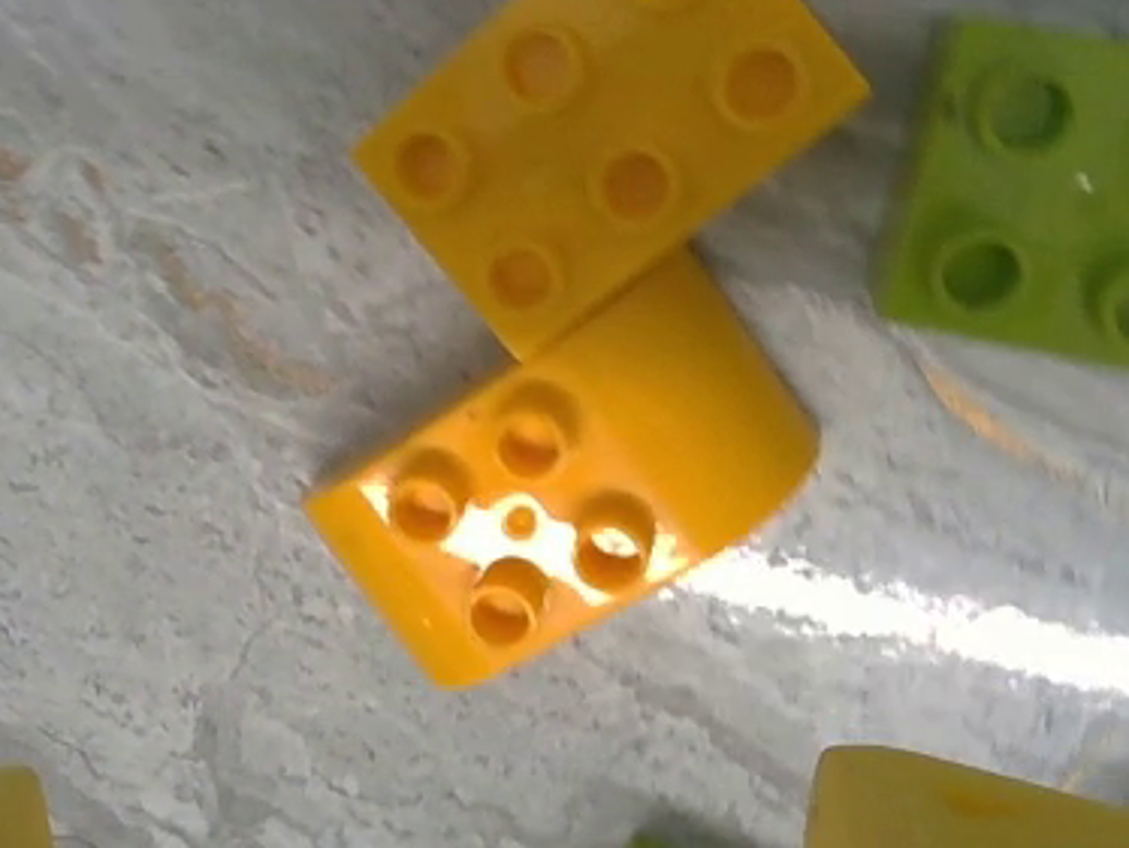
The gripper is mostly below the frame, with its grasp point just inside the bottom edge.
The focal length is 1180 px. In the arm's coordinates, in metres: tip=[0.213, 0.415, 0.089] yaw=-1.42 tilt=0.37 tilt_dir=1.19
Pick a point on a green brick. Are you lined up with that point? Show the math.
Green brick: pixel (1097, 176)
Spot straight below the gripper: (564, 553)
Error right in the image ≈ 0.052 m
Error up in the image ≈ 0.046 m
Image right, in the arm's axes = (cos(yaw), sin(yaw)) = (cos(-1.42), sin(-1.42)) = (0.150, -0.989)
Image up, in the arm's axes = (-sin(yaw), cos(yaw)) = (0.989, 0.150)
Move = error right · image right + error up · image up = 0.052 · (0.150, -0.989) + 0.046 · (0.989, 0.150) = (0.053, -0.045) m
New position = tip + move = (0.213, 0.415) + (0.053, -0.045) = (0.266, 0.370) m
Length of the move = √(0.053² + (-0.045)²) = 0.070 m
Lined up (within 0.02 m)? 0.070 ≥ 0.02, so no
